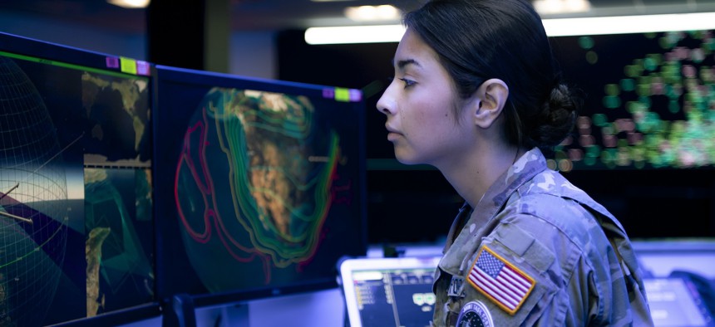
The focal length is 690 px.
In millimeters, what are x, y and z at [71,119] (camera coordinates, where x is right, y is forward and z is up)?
(-491, 1190, 75)

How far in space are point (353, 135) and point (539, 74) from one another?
87cm

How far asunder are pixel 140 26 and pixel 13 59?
302cm

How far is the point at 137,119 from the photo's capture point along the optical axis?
135 centimetres

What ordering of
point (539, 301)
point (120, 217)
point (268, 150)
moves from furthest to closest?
point (268, 150) > point (120, 217) > point (539, 301)

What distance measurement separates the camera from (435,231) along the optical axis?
3930mm

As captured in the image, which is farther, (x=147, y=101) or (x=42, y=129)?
(x=147, y=101)

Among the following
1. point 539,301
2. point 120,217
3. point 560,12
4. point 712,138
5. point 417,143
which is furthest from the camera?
point 560,12

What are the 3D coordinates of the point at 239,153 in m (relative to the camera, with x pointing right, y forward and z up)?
(-0.26, 1.56, 0.02)

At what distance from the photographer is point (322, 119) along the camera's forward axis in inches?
69.2

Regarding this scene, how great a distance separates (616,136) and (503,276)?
2.75 meters

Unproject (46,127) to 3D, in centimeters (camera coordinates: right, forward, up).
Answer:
(-51, 113, 6)

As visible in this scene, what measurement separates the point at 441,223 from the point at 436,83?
2.98 metres

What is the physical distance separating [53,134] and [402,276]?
31.7 inches

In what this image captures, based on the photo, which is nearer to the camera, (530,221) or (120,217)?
(530,221)

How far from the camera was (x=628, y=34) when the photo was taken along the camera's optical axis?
357 centimetres

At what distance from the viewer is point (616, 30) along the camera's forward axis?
11.9 ft

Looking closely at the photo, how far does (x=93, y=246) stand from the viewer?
123 centimetres

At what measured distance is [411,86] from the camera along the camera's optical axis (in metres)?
1.05

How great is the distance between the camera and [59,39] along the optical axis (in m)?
3.47

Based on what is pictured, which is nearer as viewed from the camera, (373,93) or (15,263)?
(15,263)

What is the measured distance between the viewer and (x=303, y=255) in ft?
5.56

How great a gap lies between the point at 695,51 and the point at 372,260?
237 centimetres
